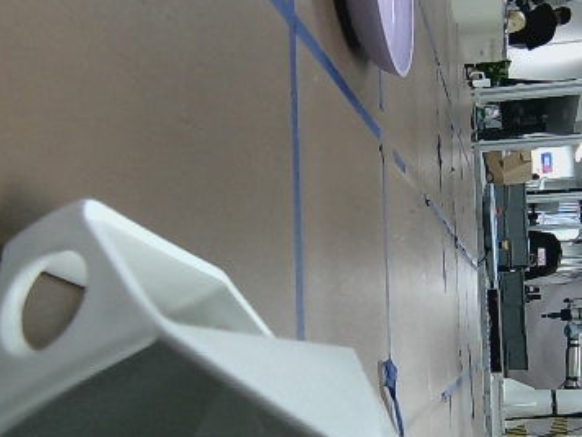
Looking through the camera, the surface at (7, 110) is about 16 centimeters away.
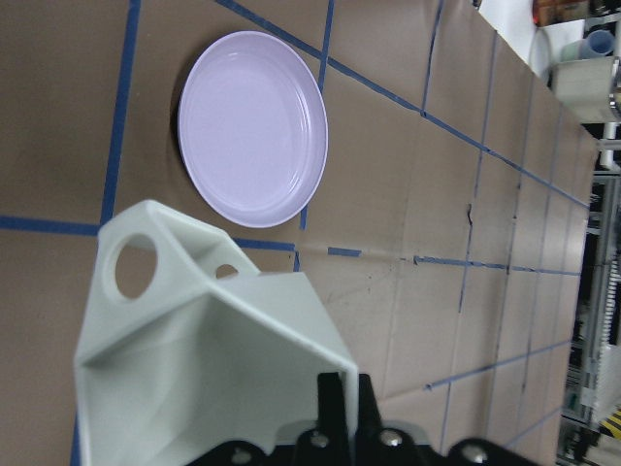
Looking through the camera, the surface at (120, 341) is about 15 centimeters away.
